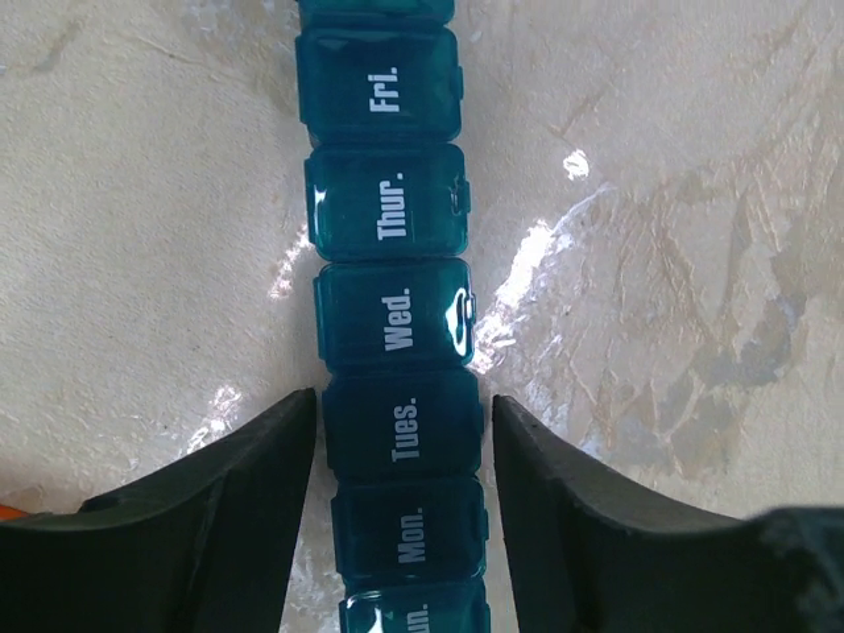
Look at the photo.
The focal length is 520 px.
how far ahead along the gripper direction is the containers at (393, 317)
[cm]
0.6 centimeters
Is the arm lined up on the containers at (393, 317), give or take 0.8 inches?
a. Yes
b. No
b
